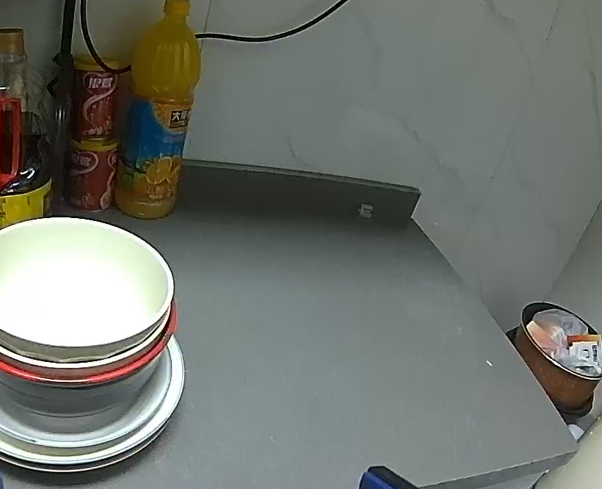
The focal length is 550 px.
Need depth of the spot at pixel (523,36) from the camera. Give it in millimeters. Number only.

801

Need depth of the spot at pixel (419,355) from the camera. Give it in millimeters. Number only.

604

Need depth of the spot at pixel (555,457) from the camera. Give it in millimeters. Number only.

542

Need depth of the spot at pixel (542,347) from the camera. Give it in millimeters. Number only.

959

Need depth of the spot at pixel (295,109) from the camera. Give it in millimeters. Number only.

751

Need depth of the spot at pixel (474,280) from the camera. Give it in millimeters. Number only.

1110

